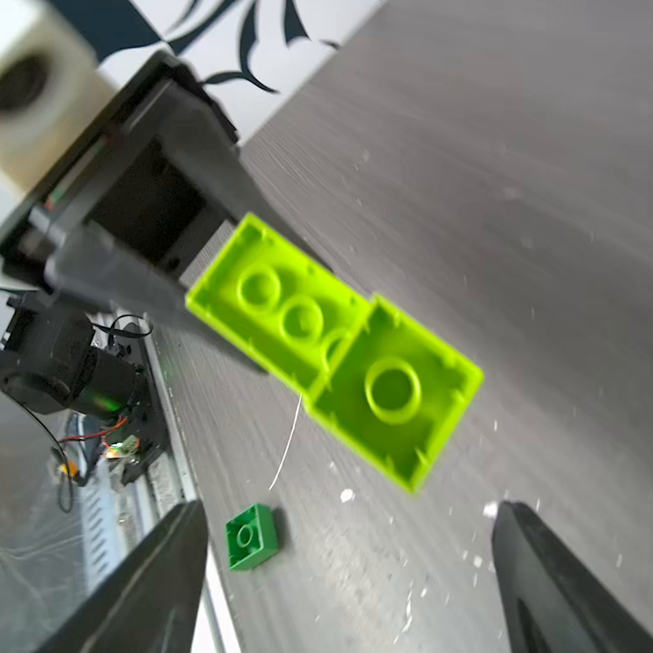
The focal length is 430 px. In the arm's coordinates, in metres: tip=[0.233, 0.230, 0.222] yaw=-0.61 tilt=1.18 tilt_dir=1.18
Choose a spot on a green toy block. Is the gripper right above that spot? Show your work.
Green toy block: pixel (391, 400)
Where the gripper would land: (538, 596)
Offset right in the picture: about 0.004 m
Offset up in the picture: about 0.029 m
Picture right, in the arm's axes = (cos(yaw), sin(yaw)) = (cos(-0.61), sin(-0.61)) = (0.820, -0.573)
Picture up, in the arm's axes = (-sin(yaw), cos(yaw)) = (0.573, 0.820)
Move = offset right * picture right + offset up * picture up = 0.004 * (0.820, -0.573) + 0.029 * (0.573, 0.820) = (0.020, 0.021) m
Target = tip + move = (0.233, 0.230) + (0.020, 0.021) = (0.253, 0.251) m
Distance to move = sqrt(0.020^2 + 0.021^2) = 0.029 m
Lined up (within 0.02 m)? 0.029 >= 0.02, so no
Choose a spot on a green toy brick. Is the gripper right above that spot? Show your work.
Green toy brick: pixel (276, 304)
Where the gripper would land: (538, 596)
Offset right in the picture: about -0.024 m
Offset up in the picture: about 0.055 m
Picture right, in the arm's axes = (cos(yaw), sin(yaw)) = (cos(-0.61), sin(-0.61)) = (0.820, -0.573)
Picture up, in the arm's axes = (-sin(yaw), cos(yaw)) = (0.573, 0.820)
Move = offset right * picture right + offset up * picture up = -0.024 * (0.820, -0.573) + 0.055 * (0.573, 0.820) = (0.012, 0.059) m
Target = tip + move = (0.233, 0.230) + (0.012, 0.059) = (0.245, 0.289) m
Distance to move = sqrt(0.012^2 + 0.059^2) = 0.060 m
Lined up (within 0.02 m)? 0.060 >= 0.02, so no
